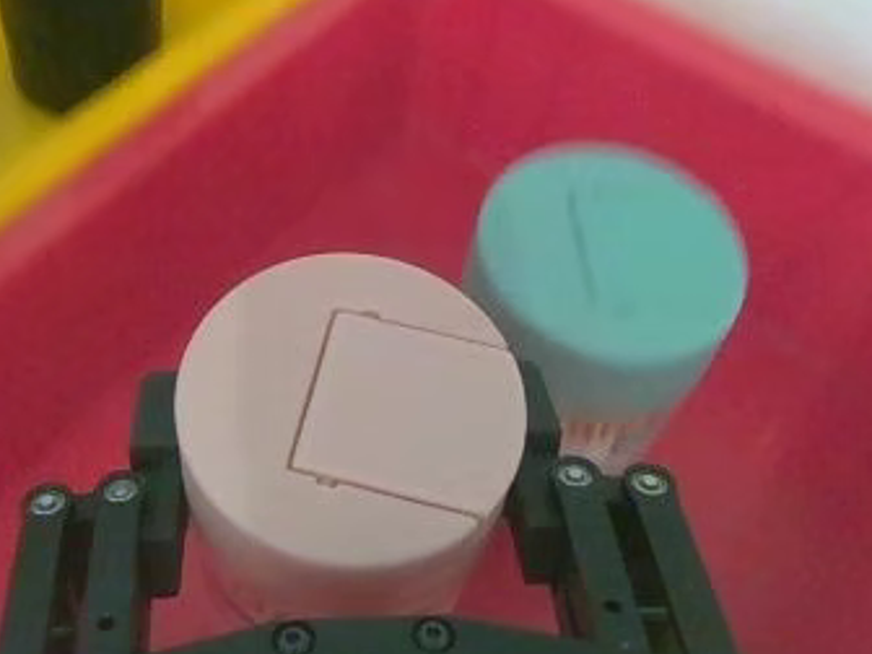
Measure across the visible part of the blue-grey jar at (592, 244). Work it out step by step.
True size ~ 5.1 cm
Endpoints: (528, 157), (696, 385)
Size in the image = sqrt((696 - 528)**2 + (385 - 157)**2) = 283 px
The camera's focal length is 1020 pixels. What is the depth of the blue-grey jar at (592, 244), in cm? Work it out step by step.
Distance from the camera = focal length * true size / size in the image = 1020 * 5.1 / 283 = 18.4 cm
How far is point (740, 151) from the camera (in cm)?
23.7
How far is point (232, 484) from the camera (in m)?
0.14
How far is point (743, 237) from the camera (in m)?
0.25
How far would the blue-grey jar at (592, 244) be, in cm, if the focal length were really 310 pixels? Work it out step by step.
Distance from the camera = focal length * true size / size in the image = 310 * 5.1 / 283 = 5.6 cm
